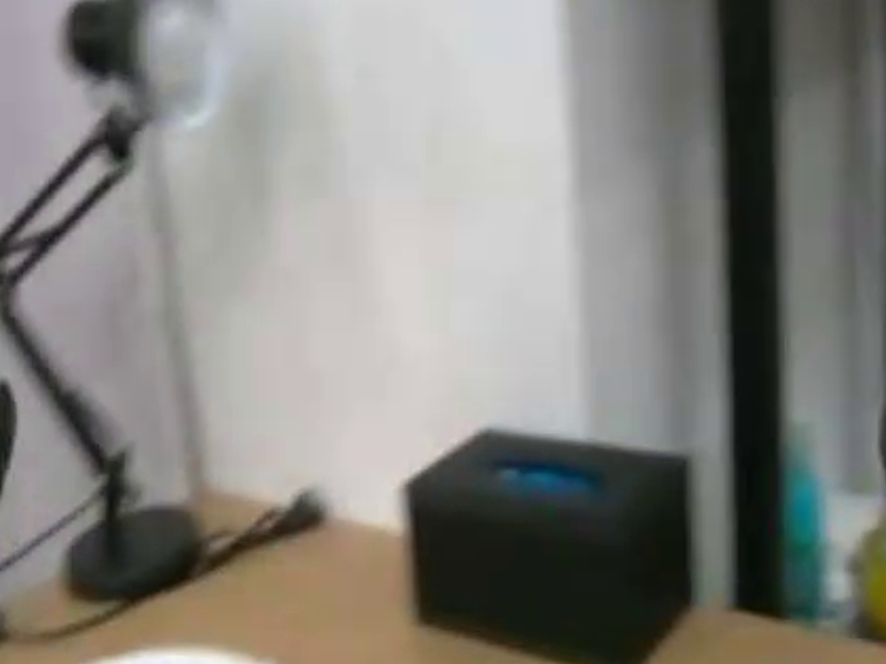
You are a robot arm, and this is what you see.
<question>The black box @ (546,542) — real length (centimetres)? Format: JSON</question>
<answer>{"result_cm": 22.0}</answer>
<question>Estimate depth: the black box @ (546,542). Measure in centimetres. Format: JSON</question>
<answer>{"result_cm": 77.1}</answer>
